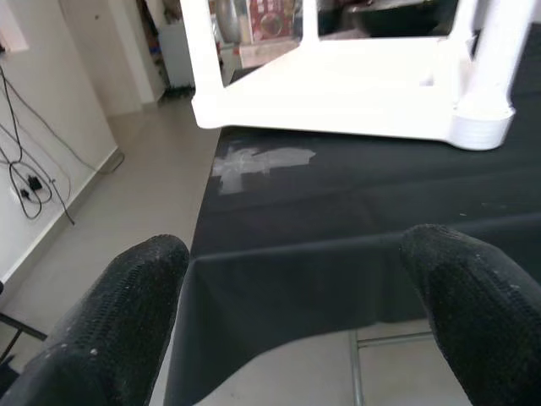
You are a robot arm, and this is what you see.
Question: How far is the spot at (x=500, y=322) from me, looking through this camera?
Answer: roughly 6.3 centimetres

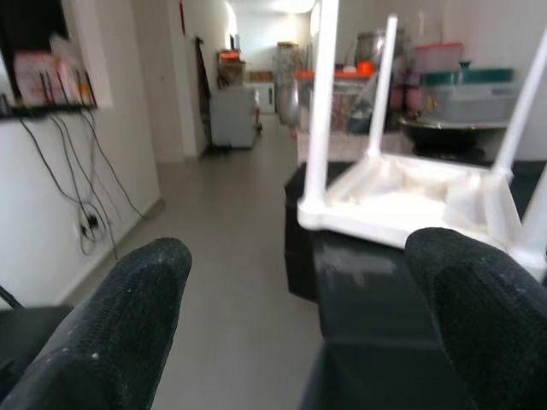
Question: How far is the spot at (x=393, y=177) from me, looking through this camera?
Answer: roughly 82.4 centimetres

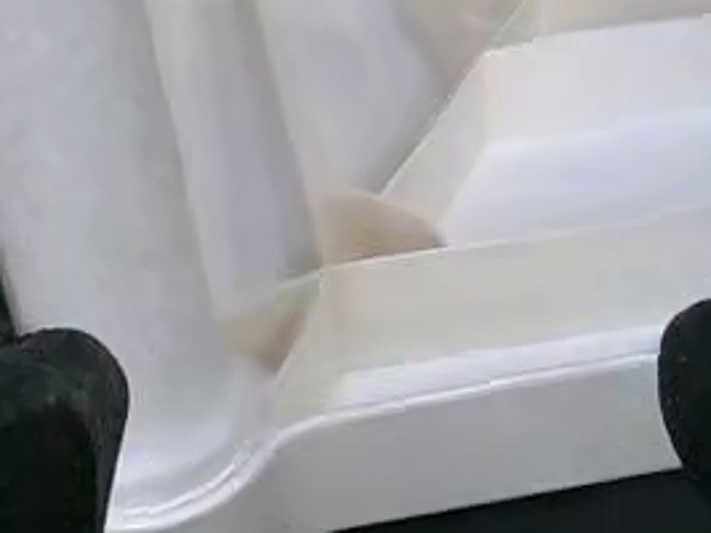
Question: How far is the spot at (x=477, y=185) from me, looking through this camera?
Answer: roughly 31.3 centimetres

